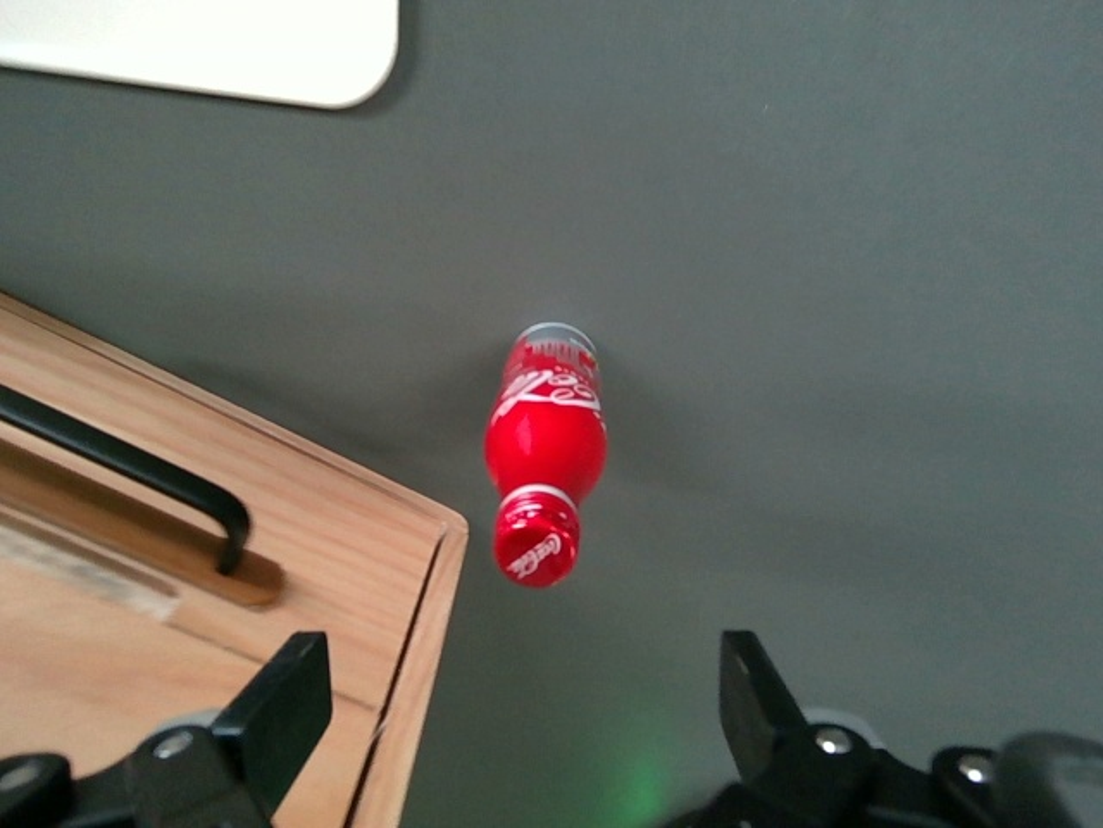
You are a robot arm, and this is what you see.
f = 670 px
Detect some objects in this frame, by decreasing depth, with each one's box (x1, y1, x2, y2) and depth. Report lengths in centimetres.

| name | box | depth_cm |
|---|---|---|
| white plastic object | [0, 0, 398, 109] | 32.1 |
| red coca-cola bottle | [484, 323, 607, 586] | 25.5 |
| wooden box | [0, 295, 467, 828] | 22.5 |

